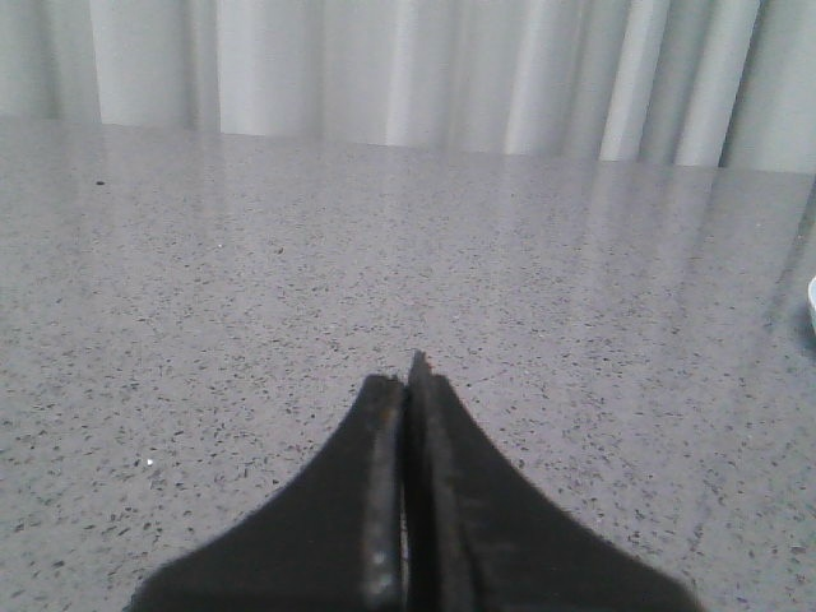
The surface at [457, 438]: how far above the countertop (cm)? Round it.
9cm
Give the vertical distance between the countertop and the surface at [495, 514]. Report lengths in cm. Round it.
10cm
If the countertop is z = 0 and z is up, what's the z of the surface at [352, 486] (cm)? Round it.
10cm
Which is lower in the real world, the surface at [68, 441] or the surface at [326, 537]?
The surface at [68, 441]
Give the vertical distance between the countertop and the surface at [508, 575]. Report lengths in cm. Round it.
10cm
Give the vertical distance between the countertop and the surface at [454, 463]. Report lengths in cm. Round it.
10cm
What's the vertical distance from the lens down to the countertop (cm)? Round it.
15cm
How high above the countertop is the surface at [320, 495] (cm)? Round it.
10cm
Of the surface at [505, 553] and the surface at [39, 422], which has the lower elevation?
The surface at [39, 422]
